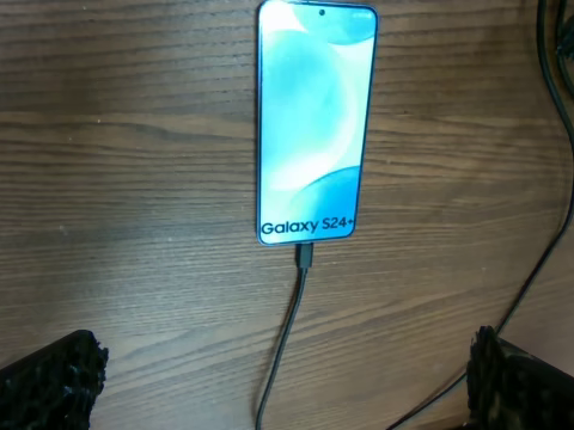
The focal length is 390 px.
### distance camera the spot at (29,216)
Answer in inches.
About 9.3 in.

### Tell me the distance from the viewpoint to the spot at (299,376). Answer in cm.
I'd say 35.5 cm.

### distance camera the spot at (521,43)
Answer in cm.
28.2 cm from the camera.

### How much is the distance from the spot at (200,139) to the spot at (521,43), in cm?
The distance is about 24.4 cm.

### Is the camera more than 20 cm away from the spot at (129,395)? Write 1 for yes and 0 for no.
1

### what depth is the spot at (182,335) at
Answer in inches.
11.8 in.

